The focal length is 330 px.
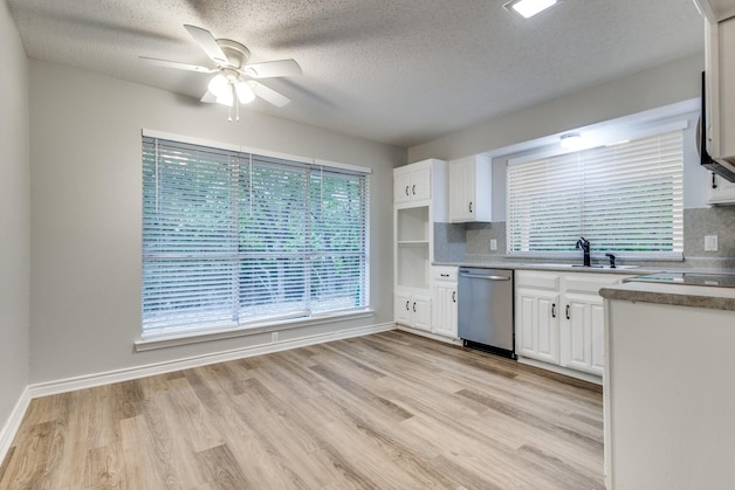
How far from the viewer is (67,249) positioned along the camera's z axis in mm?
2646

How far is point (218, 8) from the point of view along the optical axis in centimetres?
204

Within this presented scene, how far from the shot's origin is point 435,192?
4.23 meters

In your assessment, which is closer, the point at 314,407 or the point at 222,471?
the point at 222,471

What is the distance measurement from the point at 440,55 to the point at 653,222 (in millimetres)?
2387

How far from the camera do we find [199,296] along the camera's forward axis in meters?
3.29

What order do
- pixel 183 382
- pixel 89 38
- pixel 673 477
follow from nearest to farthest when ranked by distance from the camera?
pixel 673 477
pixel 89 38
pixel 183 382

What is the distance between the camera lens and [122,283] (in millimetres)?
2872

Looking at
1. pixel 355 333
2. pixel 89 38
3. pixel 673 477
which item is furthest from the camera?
pixel 355 333

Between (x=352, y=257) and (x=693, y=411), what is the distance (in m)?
3.56

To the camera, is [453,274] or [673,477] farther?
[453,274]

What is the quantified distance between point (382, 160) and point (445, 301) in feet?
6.93

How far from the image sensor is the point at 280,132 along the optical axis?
3.78m

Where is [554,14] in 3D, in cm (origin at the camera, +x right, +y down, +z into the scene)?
(118, -145, 210)

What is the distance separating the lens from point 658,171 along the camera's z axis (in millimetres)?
2950

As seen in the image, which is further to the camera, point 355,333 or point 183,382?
point 355,333

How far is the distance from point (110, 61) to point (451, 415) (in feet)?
12.1

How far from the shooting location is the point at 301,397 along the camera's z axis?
254 centimetres

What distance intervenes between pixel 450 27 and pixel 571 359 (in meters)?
2.84

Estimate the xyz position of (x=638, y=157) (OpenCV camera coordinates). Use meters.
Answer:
(2.49, -0.81, 3.07)

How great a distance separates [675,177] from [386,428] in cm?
314

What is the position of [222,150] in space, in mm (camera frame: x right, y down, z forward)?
(-1484, -971, 3394)

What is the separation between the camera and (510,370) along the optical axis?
123 inches
